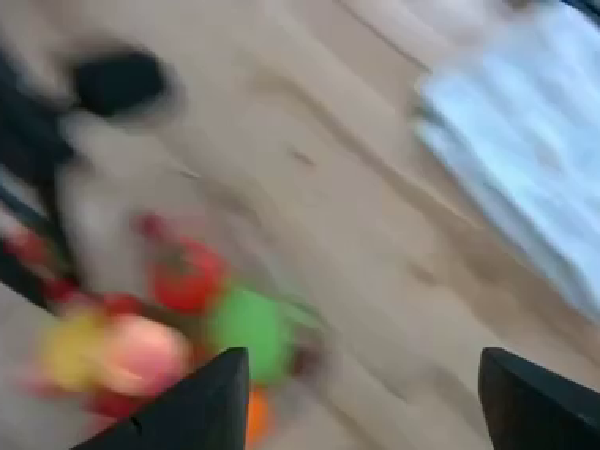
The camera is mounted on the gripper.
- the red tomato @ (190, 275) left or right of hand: Left
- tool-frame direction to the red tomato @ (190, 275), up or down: Down
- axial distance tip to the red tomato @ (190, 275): 23.6 cm
